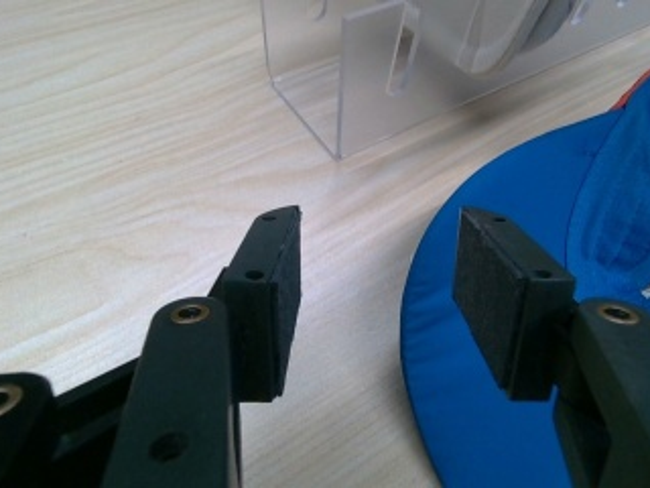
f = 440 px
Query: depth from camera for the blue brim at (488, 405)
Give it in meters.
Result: About 0.134 m.
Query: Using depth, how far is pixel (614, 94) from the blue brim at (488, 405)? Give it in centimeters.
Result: About 19.8 cm.
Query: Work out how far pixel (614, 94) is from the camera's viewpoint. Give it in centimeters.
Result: About 23.2 cm.
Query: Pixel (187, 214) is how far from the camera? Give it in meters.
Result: About 0.182 m.
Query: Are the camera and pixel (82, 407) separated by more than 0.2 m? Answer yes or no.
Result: No.
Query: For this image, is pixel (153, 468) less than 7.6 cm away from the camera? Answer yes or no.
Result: Yes.
